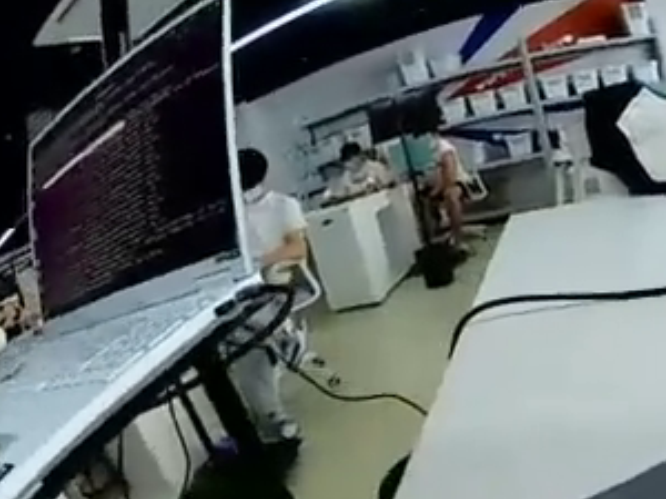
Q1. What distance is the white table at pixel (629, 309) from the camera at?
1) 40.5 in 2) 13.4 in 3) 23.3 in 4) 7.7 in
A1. 2

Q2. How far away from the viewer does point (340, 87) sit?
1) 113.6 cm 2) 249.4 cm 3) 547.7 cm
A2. 3

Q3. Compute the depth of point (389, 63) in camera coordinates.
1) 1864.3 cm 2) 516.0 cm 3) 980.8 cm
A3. 2

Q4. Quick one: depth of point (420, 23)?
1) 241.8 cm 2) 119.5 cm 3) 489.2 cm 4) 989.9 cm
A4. 3

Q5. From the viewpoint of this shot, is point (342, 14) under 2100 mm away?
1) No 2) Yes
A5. 1

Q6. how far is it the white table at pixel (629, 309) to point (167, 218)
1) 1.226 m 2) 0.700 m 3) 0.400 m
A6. 3

